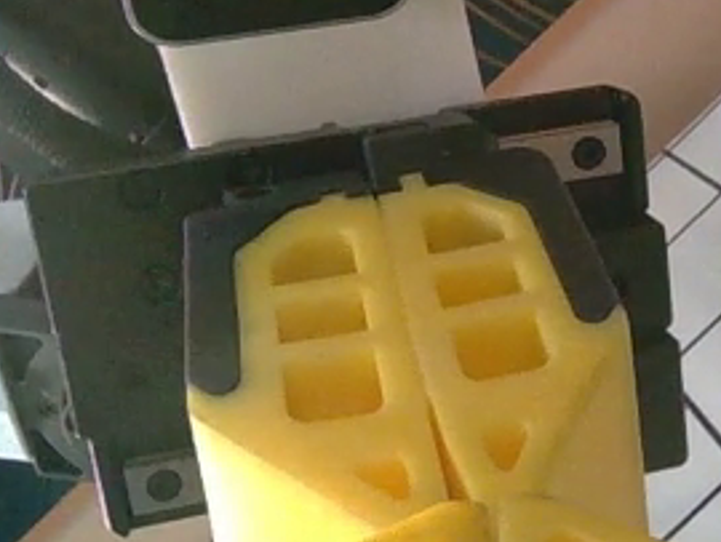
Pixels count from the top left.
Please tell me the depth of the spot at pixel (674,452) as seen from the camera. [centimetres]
approx. 18.4 centimetres

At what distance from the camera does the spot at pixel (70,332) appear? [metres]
approx. 0.169 metres

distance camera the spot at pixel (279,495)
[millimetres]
approx. 110 millimetres

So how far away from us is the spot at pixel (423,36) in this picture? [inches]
approx. 6.7 inches

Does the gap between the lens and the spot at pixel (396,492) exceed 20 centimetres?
no

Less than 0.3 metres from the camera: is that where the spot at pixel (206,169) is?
yes

